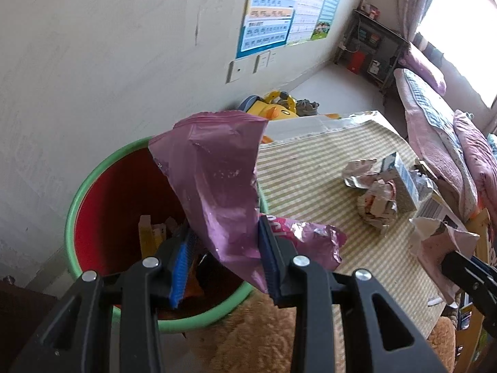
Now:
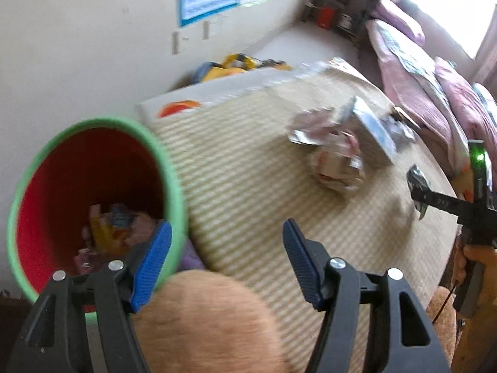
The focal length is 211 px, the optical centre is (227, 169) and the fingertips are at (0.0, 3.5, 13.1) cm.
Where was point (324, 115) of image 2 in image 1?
[369, 164]
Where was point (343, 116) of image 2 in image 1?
[382, 167]
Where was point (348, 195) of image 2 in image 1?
[382, 232]
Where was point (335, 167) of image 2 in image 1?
[379, 208]
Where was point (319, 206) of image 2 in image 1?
[362, 238]
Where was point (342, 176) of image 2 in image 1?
[383, 216]
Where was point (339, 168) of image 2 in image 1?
[382, 209]
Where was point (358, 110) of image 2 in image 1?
[396, 164]
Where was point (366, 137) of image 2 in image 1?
[399, 186]
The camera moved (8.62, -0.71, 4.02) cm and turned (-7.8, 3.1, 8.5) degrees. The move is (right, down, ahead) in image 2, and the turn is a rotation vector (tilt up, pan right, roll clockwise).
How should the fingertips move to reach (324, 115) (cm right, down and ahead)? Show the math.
Same point in image 1: (369, 164)
Lens distortion: too large to triangulate
Estimated depth ≈ 27.8 cm
Right of the camera ≈ 14.2 cm
Down from the camera ≈ -7.8 cm
Offset = (right, down, depth) - fingertips = (14.2, -7.8, 27.8) - (0.0, 3.5, 13.1) = (14.2, -11.3, 14.7) cm
Is that point where the fingertips would close? no
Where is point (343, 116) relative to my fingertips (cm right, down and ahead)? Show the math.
Same point in image 1: (382, 167)
Lens distortion: too large to triangulate
Estimated depth ≈ 26.4 cm
Right of the camera ≈ 16.5 cm
Down from the camera ≈ -7.5 cm
Offset = (right, down, depth) - fingertips = (16.5, -7.5, 26.4) - (0.0, 3.5, 13.1) = (16.5, -11.0, 13.3) cm
Is that point where the fingertips would close? no
